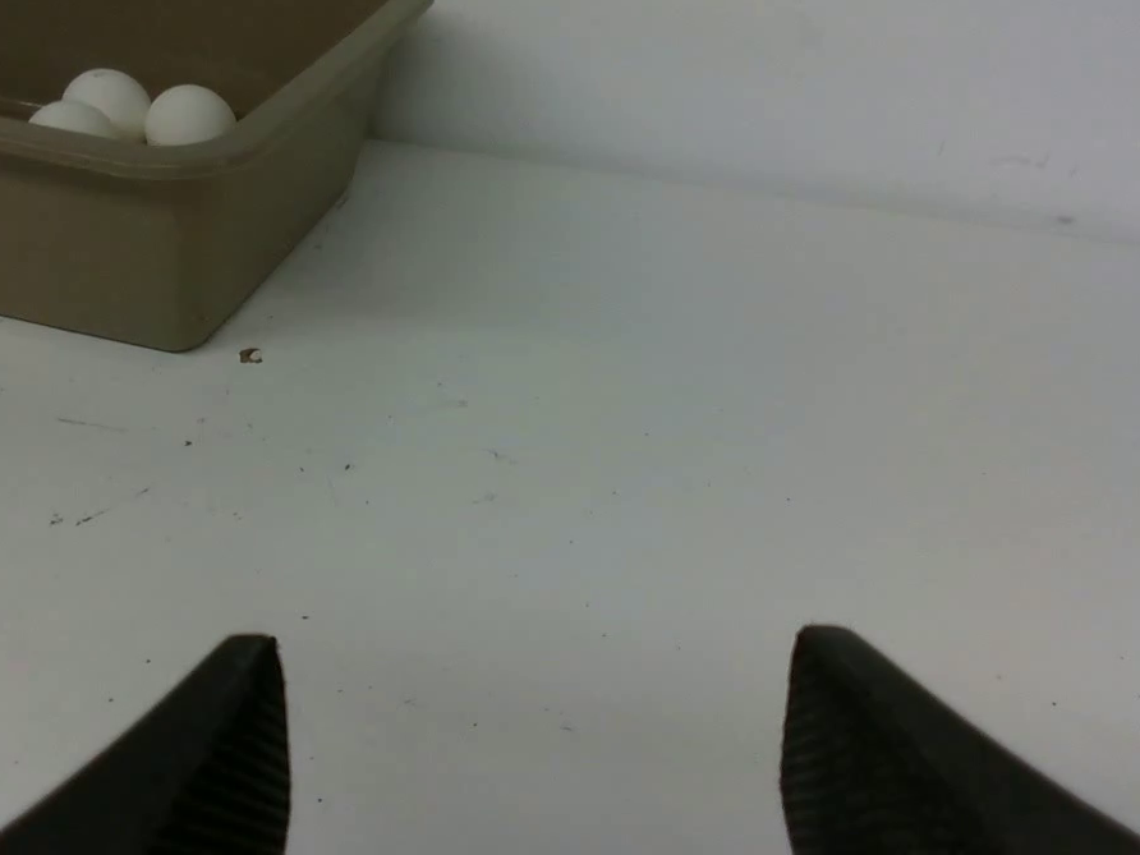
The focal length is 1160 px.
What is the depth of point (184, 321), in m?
0.411
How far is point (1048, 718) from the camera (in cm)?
31.8
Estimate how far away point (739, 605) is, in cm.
34.4
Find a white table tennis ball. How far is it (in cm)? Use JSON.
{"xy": [105, 90], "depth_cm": 52.2}
